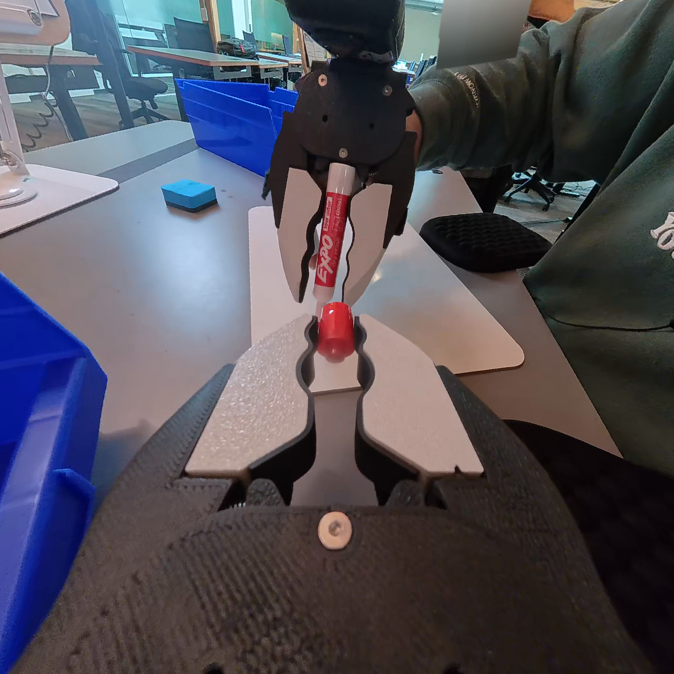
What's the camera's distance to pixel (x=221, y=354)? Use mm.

211

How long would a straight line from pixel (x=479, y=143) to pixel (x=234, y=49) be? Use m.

4.905

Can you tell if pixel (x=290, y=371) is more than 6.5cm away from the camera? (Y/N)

Y

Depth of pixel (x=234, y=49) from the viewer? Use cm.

353.3

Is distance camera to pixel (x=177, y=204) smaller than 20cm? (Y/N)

N

